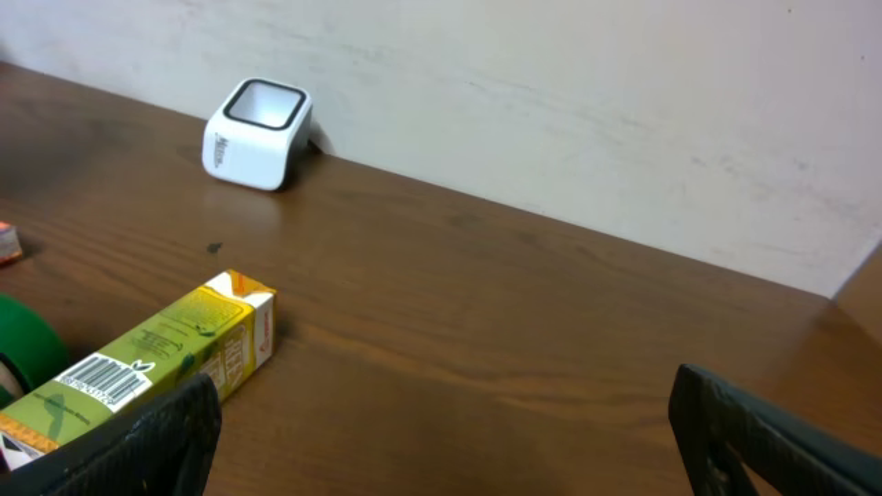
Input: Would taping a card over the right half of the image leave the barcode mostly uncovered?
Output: yes
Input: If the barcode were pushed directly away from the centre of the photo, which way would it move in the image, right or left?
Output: left
